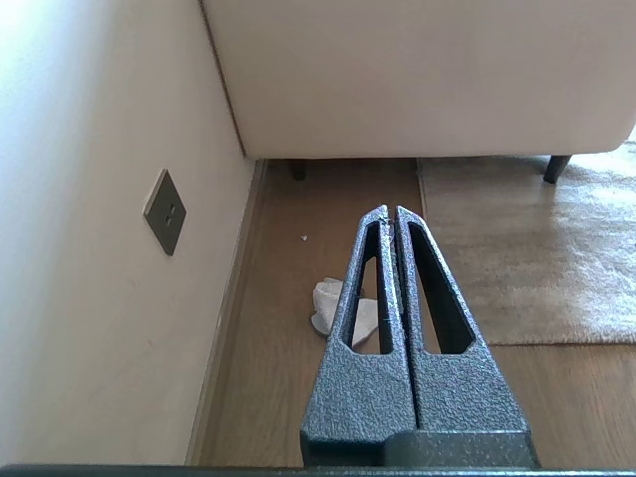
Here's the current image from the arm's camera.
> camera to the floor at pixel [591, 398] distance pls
around 72.1cm
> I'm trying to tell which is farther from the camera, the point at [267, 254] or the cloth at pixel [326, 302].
the point at [267, 254]
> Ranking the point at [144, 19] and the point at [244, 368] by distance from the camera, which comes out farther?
the point at [244, 368]
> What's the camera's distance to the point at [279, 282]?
around 94.1cm
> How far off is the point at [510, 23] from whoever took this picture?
around 71.5cm
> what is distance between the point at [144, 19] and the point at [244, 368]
around 58.4cm
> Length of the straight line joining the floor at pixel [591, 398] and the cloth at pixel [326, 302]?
around 50.4cm
